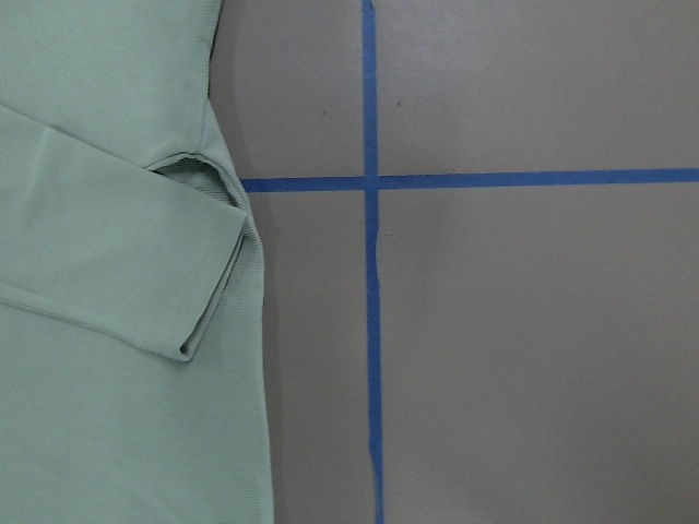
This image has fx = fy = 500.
**Give me the range from the camera to the spot at x=392, y=378. Use inches. Round it. Don't use digits.**
Fourteen inches.

**Is the separation between the spot at x=569, y=453 and the camera under 7.1 inches? Write 1 for yes and 0 for no.**
0

**From this vantage point, how far off is the spot at x=44, y=426 (inches)? Round it. Don't use digits.**
Fifteen inches.

**how far away is the spot at x=141, y=389 from the camera in this shot
Use inches. Round it. Don't use digits.**
Fifteen inches.

**So how far away from us is the spot at x=196, y=488 in this picture (inches)? Round it. Don't use digits.**
Fourteen inches.

